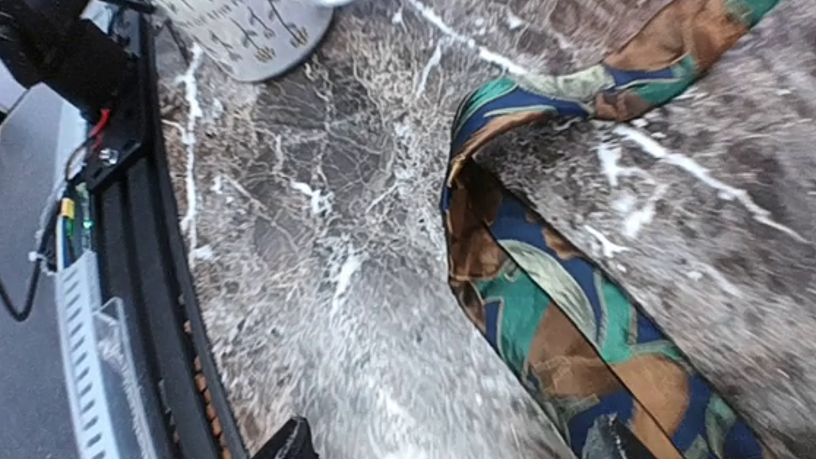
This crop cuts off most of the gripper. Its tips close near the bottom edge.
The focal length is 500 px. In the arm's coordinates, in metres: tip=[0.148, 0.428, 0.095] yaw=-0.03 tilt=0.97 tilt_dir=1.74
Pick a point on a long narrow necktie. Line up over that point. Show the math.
Long narrow necktie: at (585, 350)
Where the gripper would land: (517, 440)
Offset right in the image ≈ 0.026 m
Offset up in the image ≈ 0.030 m
Image right, in the arm's axes = (cos(yaw), sin(yaw)) = (cos(-0.03), sin(-0.03)) = (1.000, -0.030)
Image up, in the arm's axes = (-sin(yaw), cos(yaw)) = (0.030, 1.000)
Move = offset right × image right + offset up × image up = 0.026 × (1.000, -0.030) + 0.030 × (0.030, 1.000) = (0.027, 0.029) m
New position = tip + move = (0.148, 0.428) + (0.027, 0.029) = (0.175, 0.457) m
Distance to move = √(0.027² + 0.029²) = 0.040 m
Lined up before moving (within 0.02 m)? 0.040 ≥ 0.02, so no
